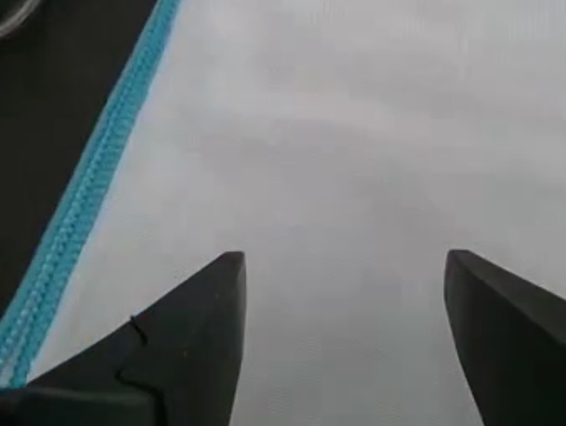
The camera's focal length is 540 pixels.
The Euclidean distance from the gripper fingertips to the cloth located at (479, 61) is 81 mm.
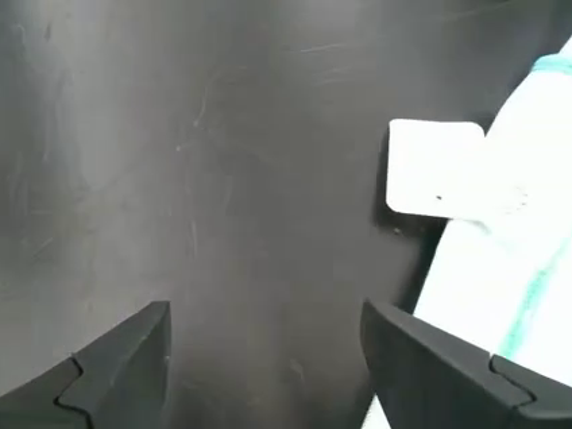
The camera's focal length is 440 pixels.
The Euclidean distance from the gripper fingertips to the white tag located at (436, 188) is 97 mm.
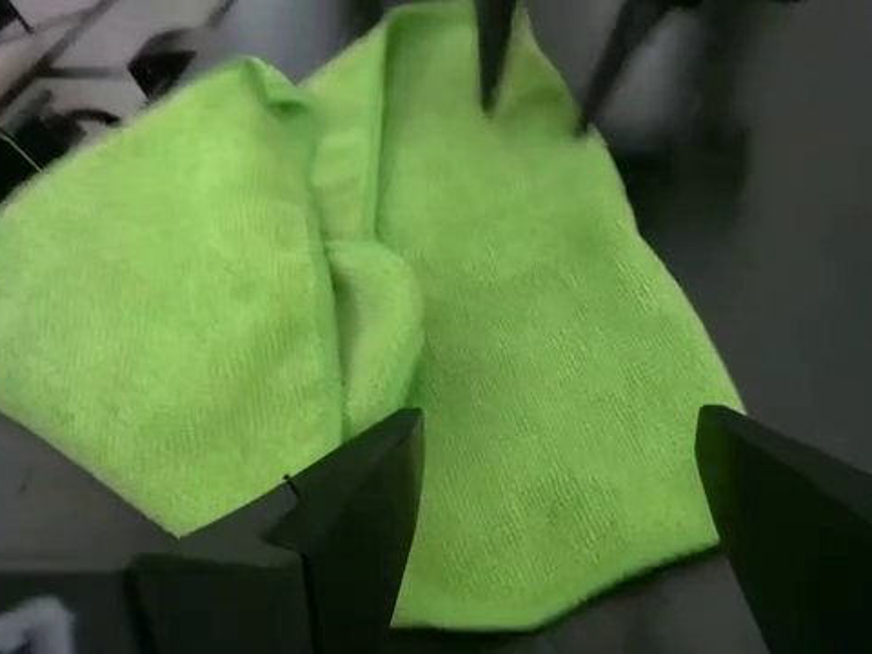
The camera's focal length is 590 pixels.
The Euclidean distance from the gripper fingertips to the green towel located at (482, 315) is 92 mm.
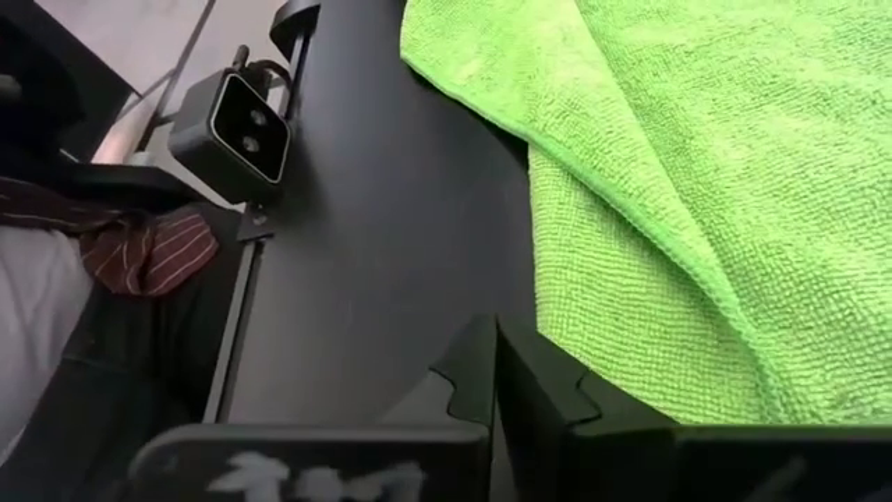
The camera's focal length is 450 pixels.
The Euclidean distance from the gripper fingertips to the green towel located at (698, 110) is 119 mm.
